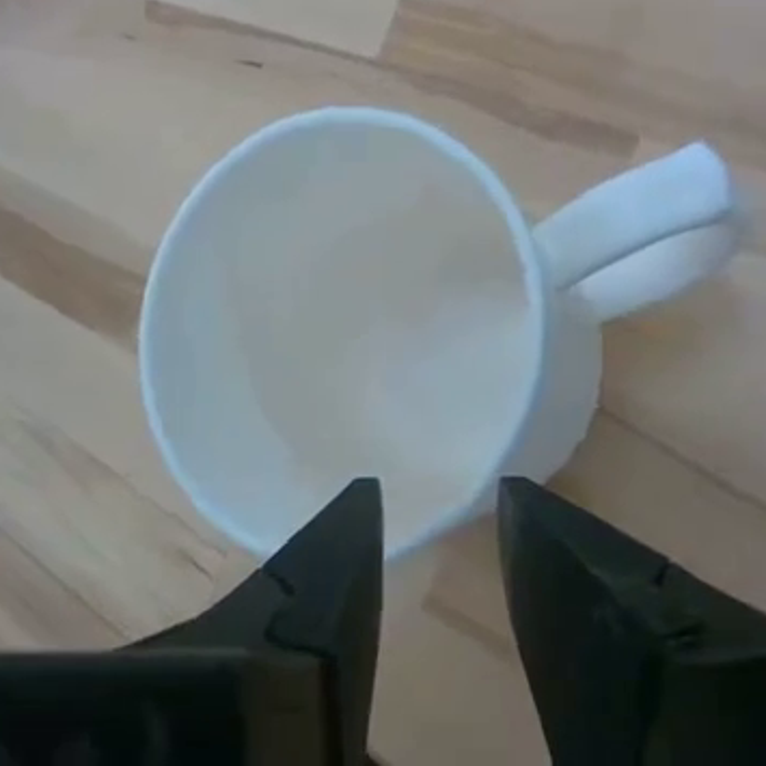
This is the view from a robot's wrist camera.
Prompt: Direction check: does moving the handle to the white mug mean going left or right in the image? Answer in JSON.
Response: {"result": "left"}

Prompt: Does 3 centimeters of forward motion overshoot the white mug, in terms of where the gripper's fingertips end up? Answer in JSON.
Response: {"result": false}

